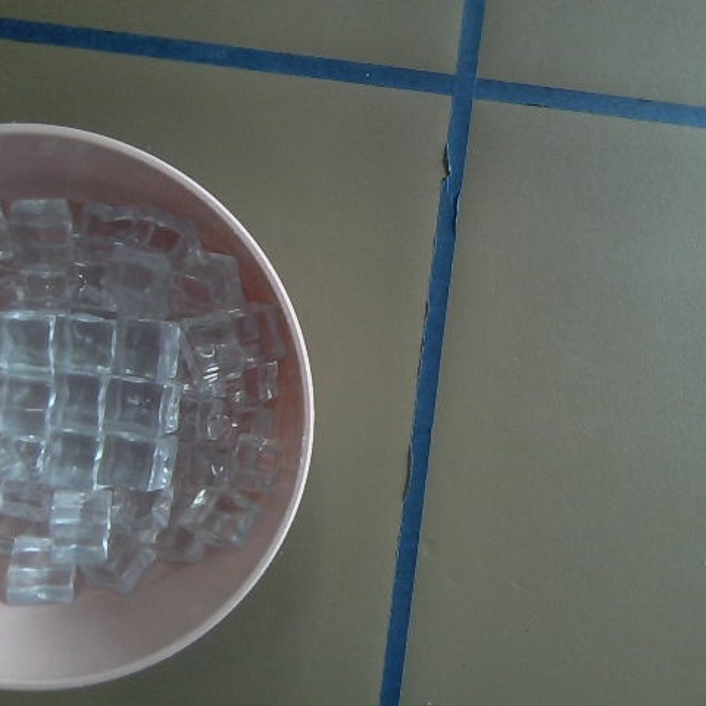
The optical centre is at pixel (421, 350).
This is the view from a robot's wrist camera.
Identify the ice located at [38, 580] and give its position relative to the camera as x, y, z in cm, using the axes x right, y down, z forward.

[-16.0, 9.6, 28.4]

